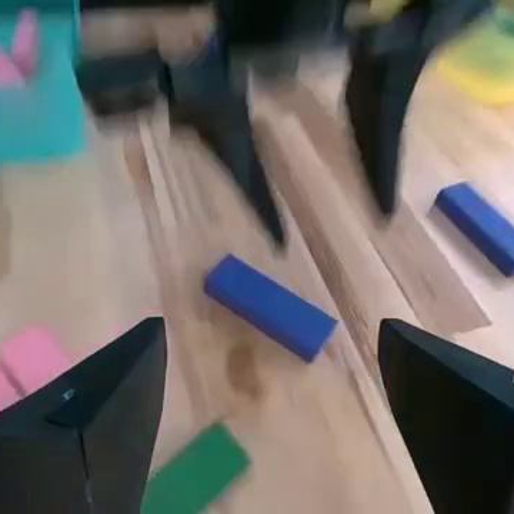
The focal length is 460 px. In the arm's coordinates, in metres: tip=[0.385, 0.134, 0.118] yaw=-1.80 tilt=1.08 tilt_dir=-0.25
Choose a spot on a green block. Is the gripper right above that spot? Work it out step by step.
Green block: pixel (200, 471)
Spot straight below the gripper: (254, 487)
Error right in the picture ≈ -0.023 m
Error up in the picture ≈ 0.003 m
Picture right, in the arm's axes = (cos(yaw), sin(yaw)) = (cos(-1.80), sin(-1.80)) = (-0.227, -0.974)
Picture up, in the arm's axes = (-sin(yaw), cos(yaw)) = (0.974, -0.227)
Move = error right · picture right + error up · picture up = -0.023 · (-0.227, -0.974) + 0.003 · (0.974, -0.227) = (0.008, 0.022) m
Goal = tip + move = (0.385, 0.134) + (0.008, 0.022) = (0.393, 0.156) m
Distance to move = √(0.008² + 0.022²) = 0.023 m
Lined up (within 0.02 m)? 0.023 ≥ 0.02, so no
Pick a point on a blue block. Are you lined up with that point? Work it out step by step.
Blue block: pixel (286, 319)
Spot straight below the gripper: (254, 487)
Error right in the picture ≈ 0.017 m
Error up in the picture ≈ 0.080 m
Picture right, in the arm's axes = (cos(yaw), sin(yaw)) = (cos(-1.80), sin(-1.80)) = (-0.227, -0.974)
Picture up, in the arm's axes = (-sin(yaw), cos(yaw)) = (0.974, -0.227)
Move = error right · picture right + error up · picture up = 0.017 · (-0.227, -0.974) + 0.080 · (0.974, -0.227) = (0.074, -0.035) m
Goal = tip + move = (0.385, 0.134) + (0.074, -0.035) = (0.459, 0.099) m
Distance to move = √(0.074² + (-0.035)²) = 0.082 m
Lined up (within 0.02 m)? 0.082 ≥ 0.02, so no
